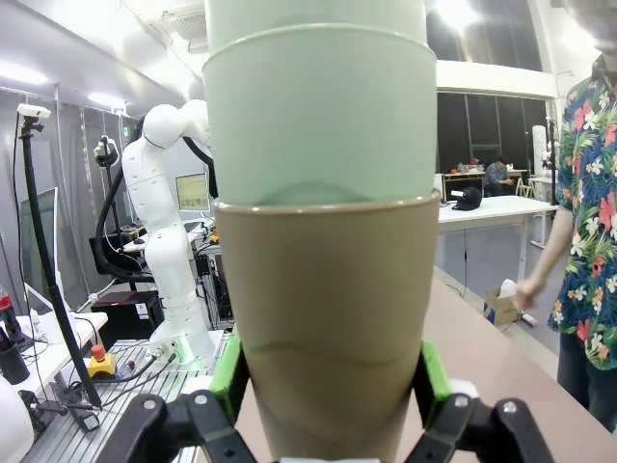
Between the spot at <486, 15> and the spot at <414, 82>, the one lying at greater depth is the spot at <486, 15>.
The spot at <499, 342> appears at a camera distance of 0.62 metres.
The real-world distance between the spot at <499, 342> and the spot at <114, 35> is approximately 3.20 metres.
